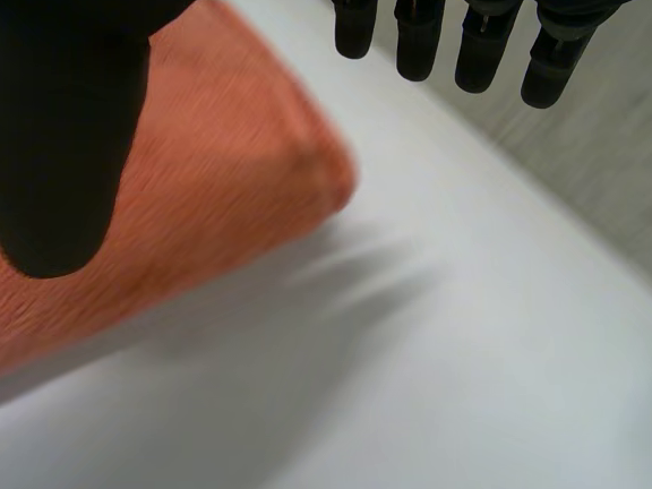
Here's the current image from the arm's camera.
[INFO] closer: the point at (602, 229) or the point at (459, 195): The point at (459, 195)
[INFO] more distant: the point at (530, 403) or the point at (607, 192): The point at (607, 192)
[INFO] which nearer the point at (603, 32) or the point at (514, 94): The point at (603, 32)
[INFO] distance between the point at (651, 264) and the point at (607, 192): 10.1 cm
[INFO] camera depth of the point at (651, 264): 53.3 cm
